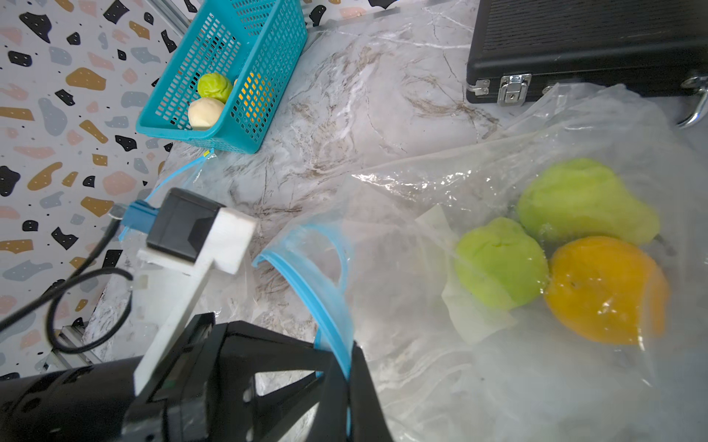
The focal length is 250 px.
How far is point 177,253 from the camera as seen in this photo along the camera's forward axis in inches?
4.81

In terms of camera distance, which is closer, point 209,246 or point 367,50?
point 209,246

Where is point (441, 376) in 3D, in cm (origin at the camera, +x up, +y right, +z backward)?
(-14.7, 9.3, -24.8)

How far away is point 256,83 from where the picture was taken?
42.0 cm

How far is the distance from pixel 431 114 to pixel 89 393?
1.307 ft

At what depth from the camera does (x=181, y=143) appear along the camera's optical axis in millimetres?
596

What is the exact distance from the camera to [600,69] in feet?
0.783

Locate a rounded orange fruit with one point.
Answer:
(605, 286)

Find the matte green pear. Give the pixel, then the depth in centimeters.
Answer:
[581,199], 23.5 centimeters

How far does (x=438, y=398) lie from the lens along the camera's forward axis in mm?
244

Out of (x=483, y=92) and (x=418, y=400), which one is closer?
(x=418, y=400)

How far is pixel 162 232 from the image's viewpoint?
0.393ft

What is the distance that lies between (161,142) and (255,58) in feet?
1.426

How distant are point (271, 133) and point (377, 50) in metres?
0.237

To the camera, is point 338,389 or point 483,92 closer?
point 338,389

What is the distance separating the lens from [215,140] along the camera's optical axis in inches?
16.49

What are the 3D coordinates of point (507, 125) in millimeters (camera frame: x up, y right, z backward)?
(108, 195, -304)

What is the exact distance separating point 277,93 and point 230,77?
0.654 ft

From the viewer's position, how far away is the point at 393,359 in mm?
270
